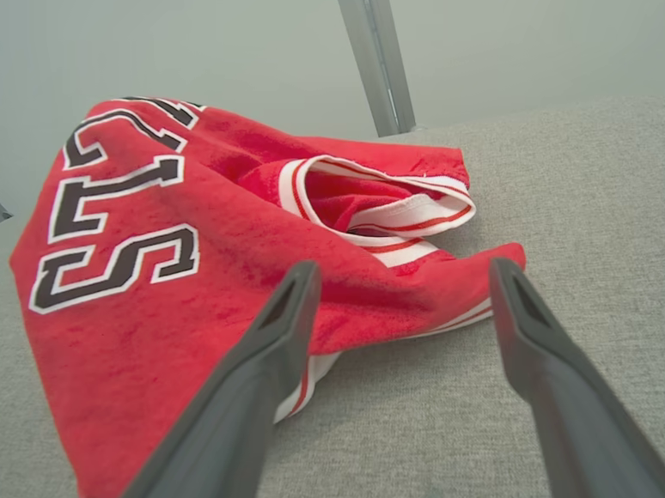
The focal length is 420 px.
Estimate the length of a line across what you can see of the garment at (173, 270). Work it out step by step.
True size ≈ 20.9 cm
Edges: (31, 342), (419, 147)
Apparent size = sqrt((419 - 31)^2 + (342 - 147)^2) = 434 px
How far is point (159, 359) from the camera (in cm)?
16.4
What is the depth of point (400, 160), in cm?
25.1
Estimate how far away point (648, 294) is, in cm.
19.6
